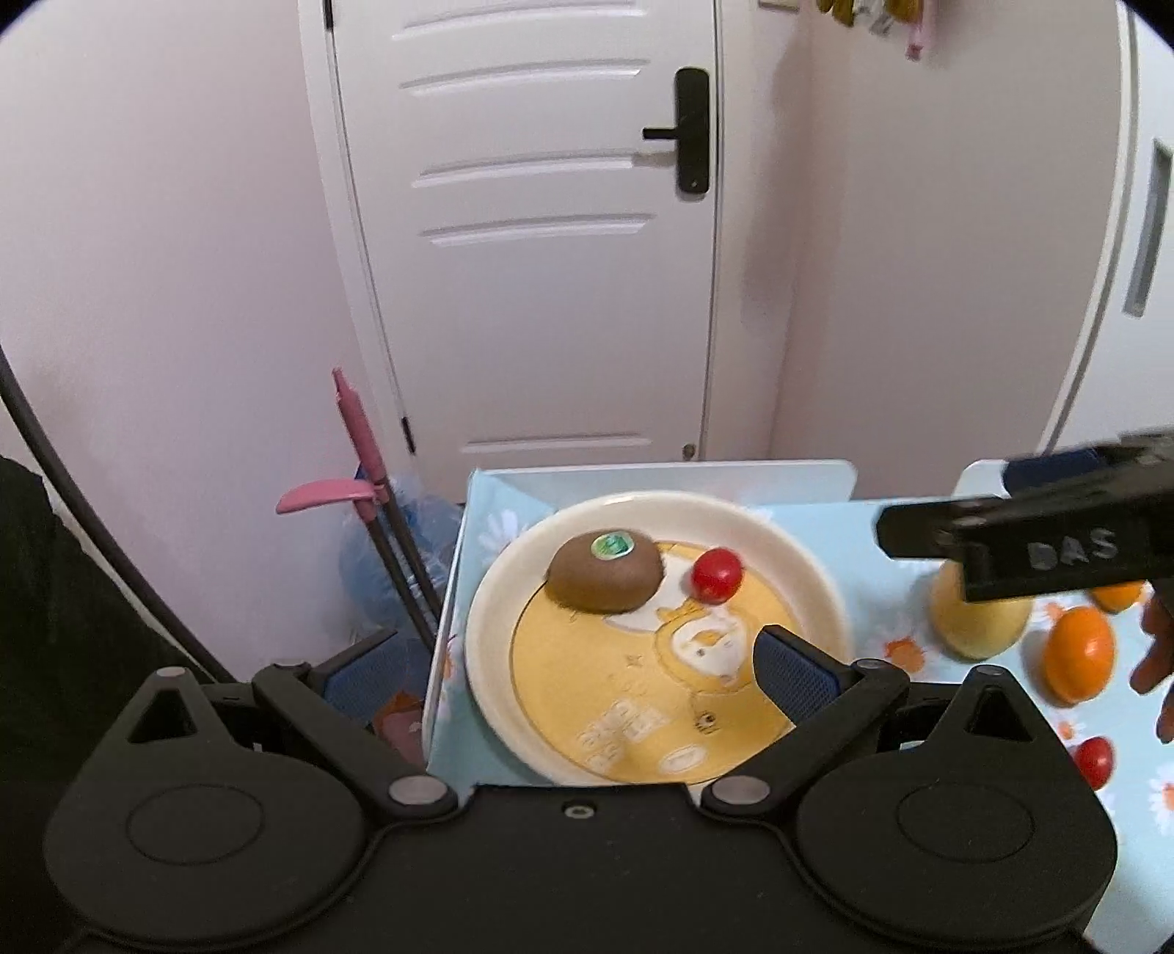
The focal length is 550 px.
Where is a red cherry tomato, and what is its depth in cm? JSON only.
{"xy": [717, 577], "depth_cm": 29.9}
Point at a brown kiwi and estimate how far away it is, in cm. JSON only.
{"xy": [606, 573], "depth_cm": 29.1}
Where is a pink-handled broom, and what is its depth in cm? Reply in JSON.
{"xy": [360, 434], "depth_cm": 44.3}
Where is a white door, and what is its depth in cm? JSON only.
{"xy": [529, 257], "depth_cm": 107.1}
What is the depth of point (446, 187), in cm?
96.2
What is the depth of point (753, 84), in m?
0.80
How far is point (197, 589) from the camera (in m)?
0.61
